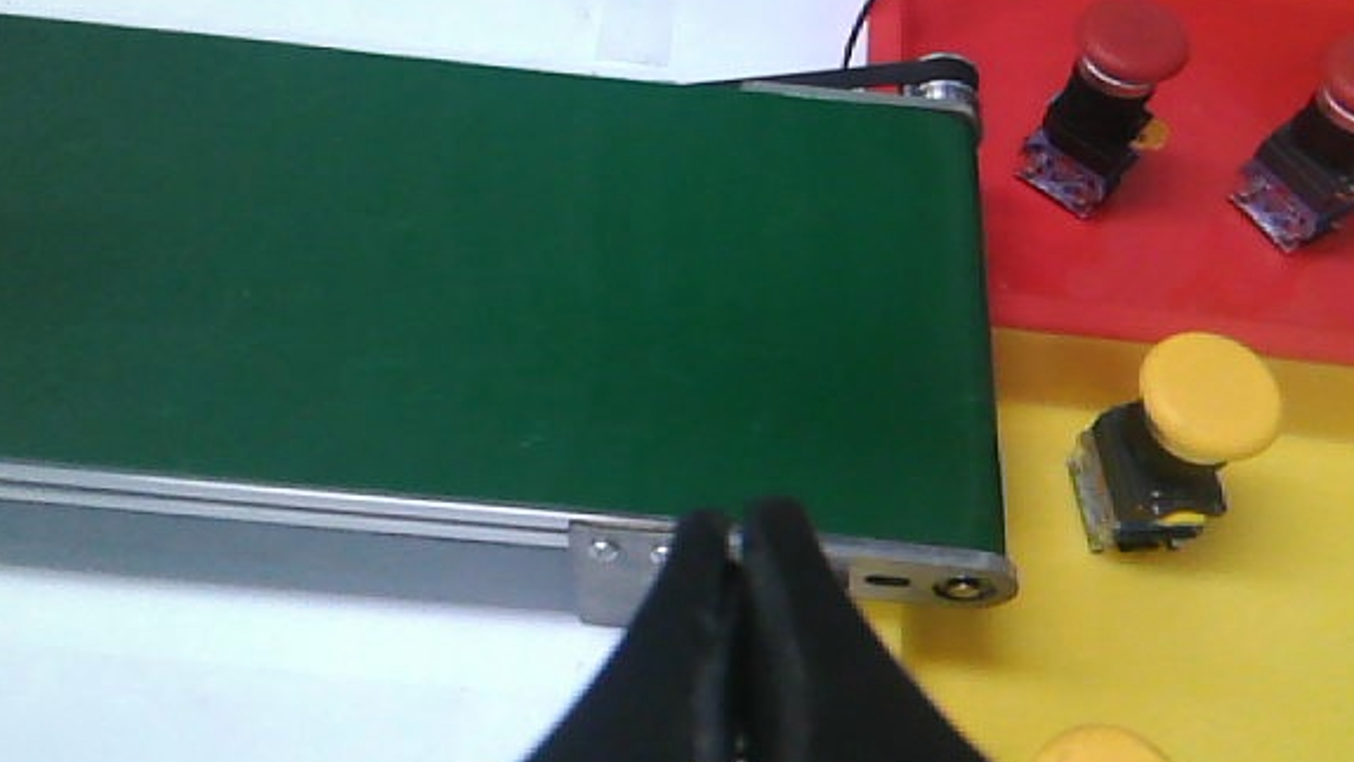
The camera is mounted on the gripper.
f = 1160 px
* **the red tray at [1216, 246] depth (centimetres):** 43.6
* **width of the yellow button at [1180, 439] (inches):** 1.4
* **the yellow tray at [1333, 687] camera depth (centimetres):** 34.3
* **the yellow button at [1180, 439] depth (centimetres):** 30.6
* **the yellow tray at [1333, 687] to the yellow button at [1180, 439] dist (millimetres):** 104
